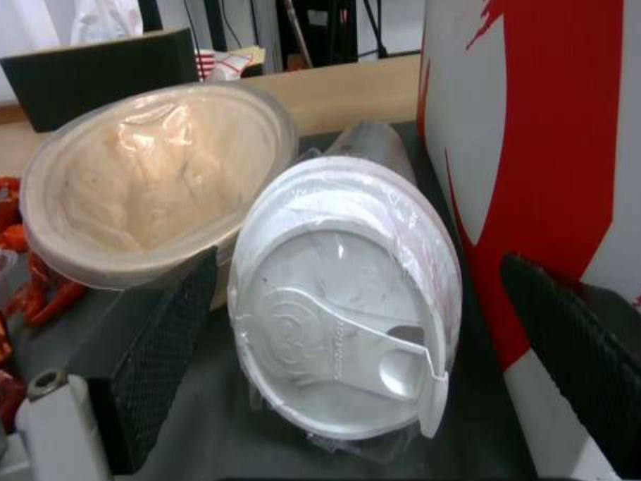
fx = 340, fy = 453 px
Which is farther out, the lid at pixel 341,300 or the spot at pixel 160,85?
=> The spot at pixel 160,85
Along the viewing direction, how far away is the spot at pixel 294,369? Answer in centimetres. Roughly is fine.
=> 12 centimetres
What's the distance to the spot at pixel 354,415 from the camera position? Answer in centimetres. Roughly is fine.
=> 12 centimetres
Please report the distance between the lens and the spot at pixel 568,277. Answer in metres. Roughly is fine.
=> 0.09 metres
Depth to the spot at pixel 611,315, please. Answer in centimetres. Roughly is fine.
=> 8 centimetres
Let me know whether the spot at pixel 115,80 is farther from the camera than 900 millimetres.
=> No
